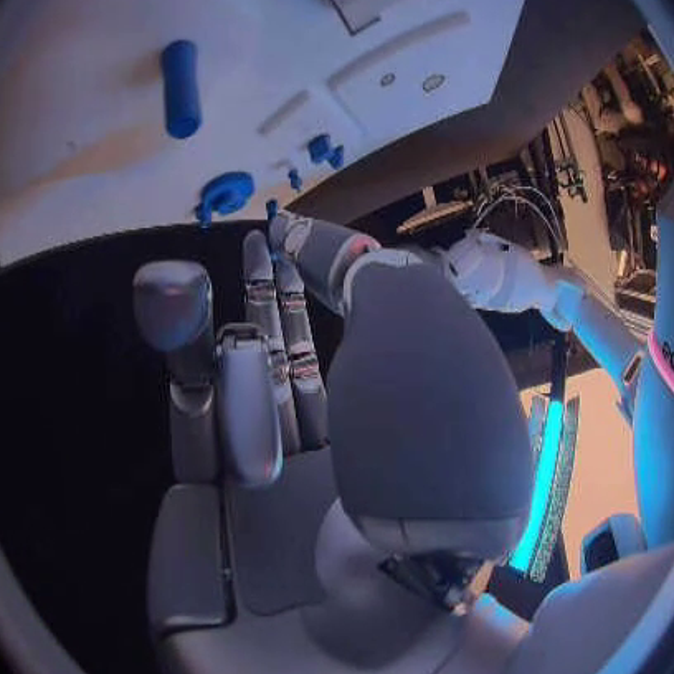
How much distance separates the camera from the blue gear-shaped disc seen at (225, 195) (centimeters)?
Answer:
20 centimeters.
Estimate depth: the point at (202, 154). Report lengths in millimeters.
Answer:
136 millimeters.
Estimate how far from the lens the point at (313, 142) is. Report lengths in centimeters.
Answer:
18 centimeters.
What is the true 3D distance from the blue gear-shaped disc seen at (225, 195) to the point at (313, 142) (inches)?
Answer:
4 inches.
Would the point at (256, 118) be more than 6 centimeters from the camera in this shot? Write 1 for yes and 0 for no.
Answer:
1
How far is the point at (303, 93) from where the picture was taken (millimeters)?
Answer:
122 millimeters.
